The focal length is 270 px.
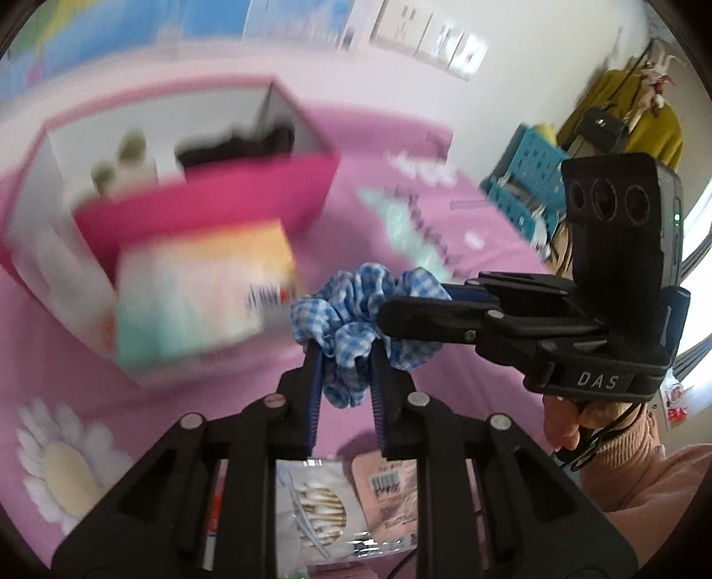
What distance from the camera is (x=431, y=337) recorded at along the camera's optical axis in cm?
10.6

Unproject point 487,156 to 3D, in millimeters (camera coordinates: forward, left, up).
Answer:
(659, -409, 358)

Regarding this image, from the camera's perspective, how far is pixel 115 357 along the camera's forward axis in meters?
0.104

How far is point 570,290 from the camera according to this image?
12.4 centimetres

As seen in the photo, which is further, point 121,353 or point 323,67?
point 323,67

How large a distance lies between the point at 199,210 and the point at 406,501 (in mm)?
238

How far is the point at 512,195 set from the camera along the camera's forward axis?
27.88 inches

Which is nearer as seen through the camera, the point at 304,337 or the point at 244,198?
the point at 304,337

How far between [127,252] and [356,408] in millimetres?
194

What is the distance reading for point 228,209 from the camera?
0.176 m

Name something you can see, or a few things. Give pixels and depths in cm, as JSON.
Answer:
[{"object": "blue perforated basket", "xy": [530, 178], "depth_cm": 63.7}, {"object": "blue-and-white checked scrunchie", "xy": [356, 321], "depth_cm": 12.1}, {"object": "pink open box", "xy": [214, 209], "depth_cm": 16.9}, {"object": "pink packet", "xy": [387, 490], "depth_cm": 13.6}, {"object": "pastel carton", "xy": [196, 294], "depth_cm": 13.8}]

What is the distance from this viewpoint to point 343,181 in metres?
0.331

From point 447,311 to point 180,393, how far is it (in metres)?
0.173

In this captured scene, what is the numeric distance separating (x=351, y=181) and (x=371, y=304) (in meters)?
0.256

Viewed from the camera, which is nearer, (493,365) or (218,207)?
(218,207)

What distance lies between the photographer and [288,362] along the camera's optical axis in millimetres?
190

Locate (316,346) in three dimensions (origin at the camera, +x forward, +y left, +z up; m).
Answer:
(0.108, 0.012, -0.027)

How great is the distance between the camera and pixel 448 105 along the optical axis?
0.442 m
